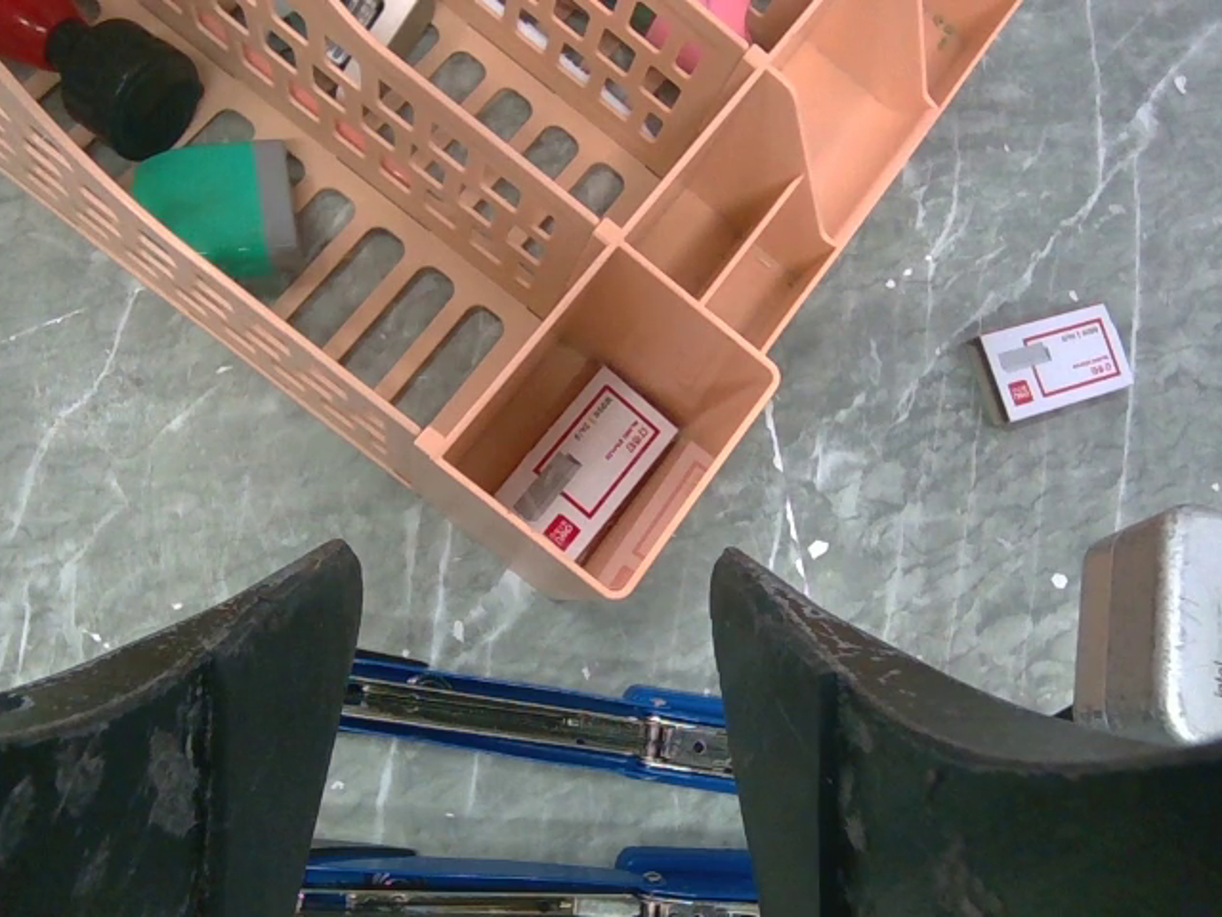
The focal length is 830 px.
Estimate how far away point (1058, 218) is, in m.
0.380
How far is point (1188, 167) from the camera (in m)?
0.401
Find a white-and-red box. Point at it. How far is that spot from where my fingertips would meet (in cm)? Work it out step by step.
Where the fingertips would meet: pixel (533, 560), depth ≈ 14.9 cm
White-and-red box: pixel (585, 461), depth ≈ 29.8 cm
Forward = object depth - fingertip depth = 29.8 - 14.9 = 14.9 cm
Right of the fingertips ≈ 1.3 cm
Down from the fingertips ≈ -1.8 cm
Distance = √(forward² + right² + down²) = √(14.9² + 1.3² + (-1.8)²) = 15.1 cm
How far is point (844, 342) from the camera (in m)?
0.346
